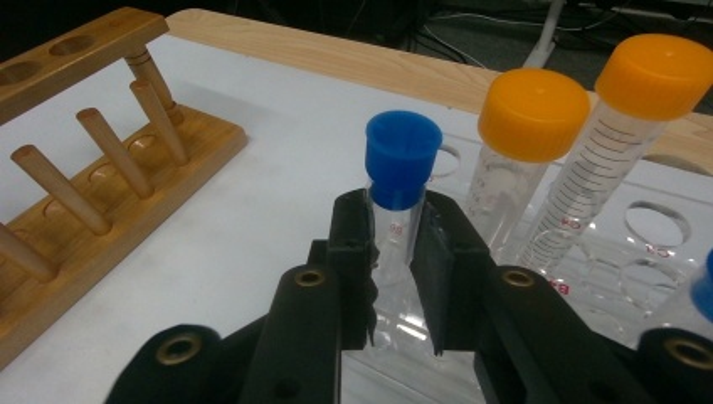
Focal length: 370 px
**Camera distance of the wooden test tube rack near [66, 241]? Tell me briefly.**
Roughly 19.5 centimetres from the viewpoint.

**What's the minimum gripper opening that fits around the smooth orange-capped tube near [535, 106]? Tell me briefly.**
My estimate is 2.0 centimetres.

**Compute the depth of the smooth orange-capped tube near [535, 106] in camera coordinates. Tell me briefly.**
Approximately 7.4 centimetres.

